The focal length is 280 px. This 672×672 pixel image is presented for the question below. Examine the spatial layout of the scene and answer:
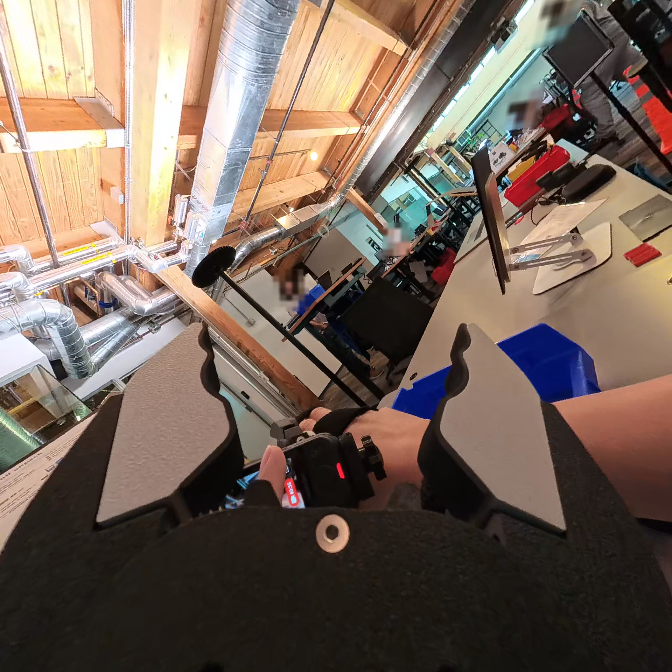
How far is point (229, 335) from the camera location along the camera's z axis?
317.6 cm

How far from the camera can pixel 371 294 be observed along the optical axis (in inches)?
65.99

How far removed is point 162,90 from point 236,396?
3.556 meters

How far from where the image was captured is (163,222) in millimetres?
2855

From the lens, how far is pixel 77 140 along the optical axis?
6.422 feet

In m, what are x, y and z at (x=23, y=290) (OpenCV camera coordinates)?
(-2.353, -0.344, 2.121)

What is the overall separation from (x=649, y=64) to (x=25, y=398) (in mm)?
5649

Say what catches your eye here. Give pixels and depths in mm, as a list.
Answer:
- white table (545, 309): 644 mm
- white stand (567, 254): 678 mm
- blue bin (545, 360): 387 mm
- red bin (534, 174): 1403 mm

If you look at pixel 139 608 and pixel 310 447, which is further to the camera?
pixel 310 447

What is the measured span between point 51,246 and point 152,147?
1.130 m

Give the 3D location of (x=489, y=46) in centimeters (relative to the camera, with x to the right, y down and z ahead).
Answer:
(253.2, -477.9, 465.2)

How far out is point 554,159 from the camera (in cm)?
136.1

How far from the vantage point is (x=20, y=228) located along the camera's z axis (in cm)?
242.5

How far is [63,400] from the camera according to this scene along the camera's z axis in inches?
112.54

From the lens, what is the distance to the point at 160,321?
397.7 centimetres

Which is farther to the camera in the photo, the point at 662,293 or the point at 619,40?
the point at 619,40

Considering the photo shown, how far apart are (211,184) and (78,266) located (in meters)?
1.342
